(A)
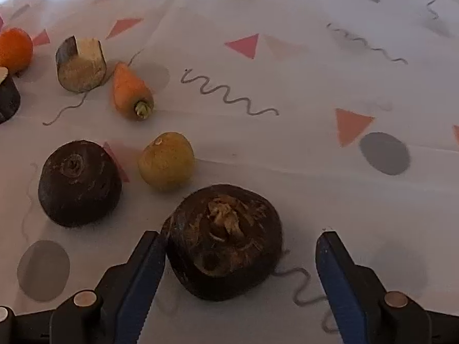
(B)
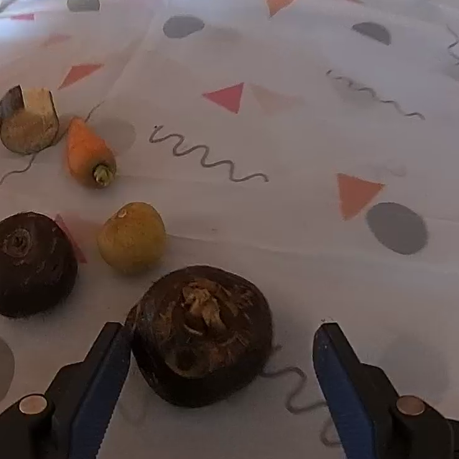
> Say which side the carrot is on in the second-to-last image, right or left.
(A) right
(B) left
(B) left
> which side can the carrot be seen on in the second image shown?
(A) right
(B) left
(B) left
